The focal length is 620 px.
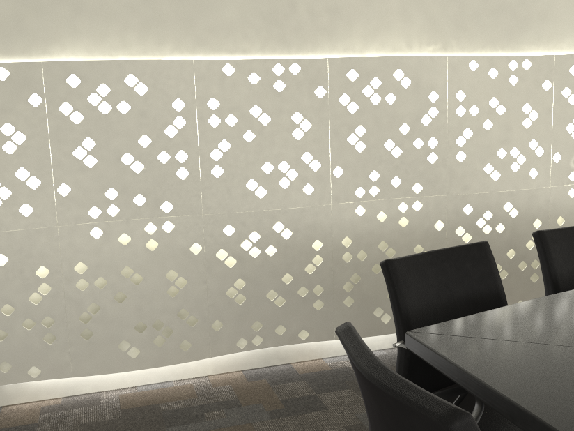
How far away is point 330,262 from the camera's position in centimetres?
288

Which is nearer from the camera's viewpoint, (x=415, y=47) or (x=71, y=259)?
(x=71, y=259)

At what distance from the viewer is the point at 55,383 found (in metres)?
2.63

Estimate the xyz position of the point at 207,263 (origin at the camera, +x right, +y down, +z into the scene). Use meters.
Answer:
(-0.35, 0.21, 2.70)

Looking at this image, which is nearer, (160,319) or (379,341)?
(160,319)

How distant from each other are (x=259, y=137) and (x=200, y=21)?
0.55m

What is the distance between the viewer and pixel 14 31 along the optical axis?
2405 mm

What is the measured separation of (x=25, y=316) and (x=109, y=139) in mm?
801

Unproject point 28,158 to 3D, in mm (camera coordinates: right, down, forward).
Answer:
(-1023, -225, 2424)

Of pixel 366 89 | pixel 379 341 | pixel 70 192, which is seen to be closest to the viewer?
pixel 70 192

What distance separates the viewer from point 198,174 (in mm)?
2635

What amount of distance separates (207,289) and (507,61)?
1805mm

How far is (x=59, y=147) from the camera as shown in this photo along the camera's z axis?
8.05 ft

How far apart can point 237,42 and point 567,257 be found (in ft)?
5.14

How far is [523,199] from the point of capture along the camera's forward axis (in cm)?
312

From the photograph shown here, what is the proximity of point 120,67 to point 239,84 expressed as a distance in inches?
19.7

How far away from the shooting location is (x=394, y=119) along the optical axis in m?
2.87

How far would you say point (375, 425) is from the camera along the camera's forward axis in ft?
3.81

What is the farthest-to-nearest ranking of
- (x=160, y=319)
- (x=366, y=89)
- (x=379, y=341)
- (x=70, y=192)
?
1. (x=379, y=341)
2. (x=366, y=89)
3. (x=160, y=319)
4. (x=70, y=192)

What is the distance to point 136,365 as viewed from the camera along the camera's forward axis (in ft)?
8.68

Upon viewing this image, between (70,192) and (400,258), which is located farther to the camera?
(70,192)

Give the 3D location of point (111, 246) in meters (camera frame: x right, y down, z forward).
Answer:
(-0.74, 0.13, 2.58)

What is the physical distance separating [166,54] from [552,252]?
1679 mm
